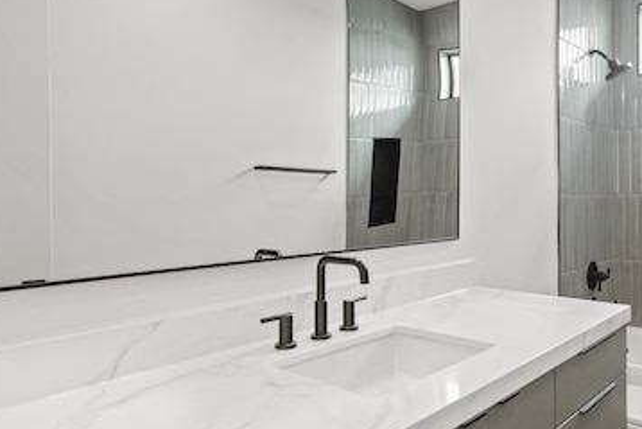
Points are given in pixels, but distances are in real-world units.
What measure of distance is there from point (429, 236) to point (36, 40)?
3.92ft

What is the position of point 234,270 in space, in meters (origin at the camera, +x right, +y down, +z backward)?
(-0.19, 0.13, -1.30)

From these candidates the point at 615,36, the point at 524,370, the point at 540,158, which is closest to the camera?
the point at 524,370

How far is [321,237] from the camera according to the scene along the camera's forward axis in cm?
146

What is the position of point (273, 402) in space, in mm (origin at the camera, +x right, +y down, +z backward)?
(-71, 315, -926)

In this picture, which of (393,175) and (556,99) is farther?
(556,99)

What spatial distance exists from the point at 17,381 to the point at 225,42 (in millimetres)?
779

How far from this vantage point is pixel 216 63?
126 centimetres

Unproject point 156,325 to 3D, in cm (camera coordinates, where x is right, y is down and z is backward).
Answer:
(-31, 22, -114)

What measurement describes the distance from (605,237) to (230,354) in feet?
8.43

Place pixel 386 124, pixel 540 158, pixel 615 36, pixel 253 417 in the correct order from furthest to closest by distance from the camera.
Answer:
pixel 615 36 > pixel 540 158 > pixel 386 124 > pixel 253 417

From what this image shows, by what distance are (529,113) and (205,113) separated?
5.13 feet

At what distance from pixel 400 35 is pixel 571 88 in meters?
1.38

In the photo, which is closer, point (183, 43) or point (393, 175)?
point (183, 43)

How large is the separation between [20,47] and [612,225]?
309 centimetres

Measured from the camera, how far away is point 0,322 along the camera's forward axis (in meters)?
1.00

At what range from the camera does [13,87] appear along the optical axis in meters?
0.99

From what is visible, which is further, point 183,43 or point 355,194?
point 355,194

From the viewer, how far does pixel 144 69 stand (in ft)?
3.75

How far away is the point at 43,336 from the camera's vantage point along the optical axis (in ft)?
3.38

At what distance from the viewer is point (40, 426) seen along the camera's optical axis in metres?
0.90

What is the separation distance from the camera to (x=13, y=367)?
3.23 feet

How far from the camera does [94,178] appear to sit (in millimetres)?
1083
